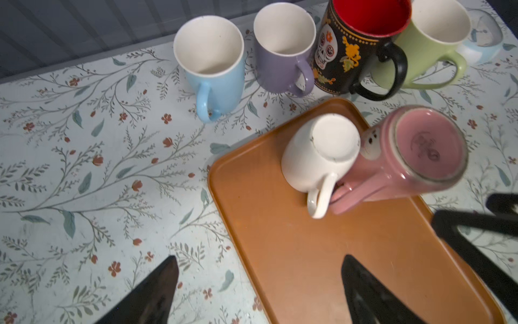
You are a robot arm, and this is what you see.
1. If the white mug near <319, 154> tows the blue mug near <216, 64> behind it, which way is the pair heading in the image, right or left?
right
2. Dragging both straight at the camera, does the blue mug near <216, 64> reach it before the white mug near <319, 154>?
no
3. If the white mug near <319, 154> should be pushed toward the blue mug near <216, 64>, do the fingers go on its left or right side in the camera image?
right
